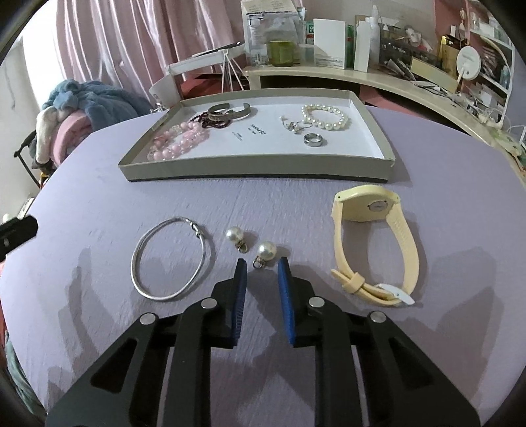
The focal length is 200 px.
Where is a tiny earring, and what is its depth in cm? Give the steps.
Location: (234, 233)
Edges: (229, 228), (247, 248)
Size in the image = √((247 - 229)² + (248 - 228)²) = 27 px
True size ≈ 1.9 cm
Depth = focal length · true size / size in the image = 200 · 1.9 / 27 = 14.1 cm
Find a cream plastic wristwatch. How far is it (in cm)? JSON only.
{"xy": [362, 203], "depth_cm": 11.9}
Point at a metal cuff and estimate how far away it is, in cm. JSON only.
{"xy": [230, 114], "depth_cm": 26.5}
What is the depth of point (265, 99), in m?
0.291
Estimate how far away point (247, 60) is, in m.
0.542
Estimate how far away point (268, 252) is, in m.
0.129
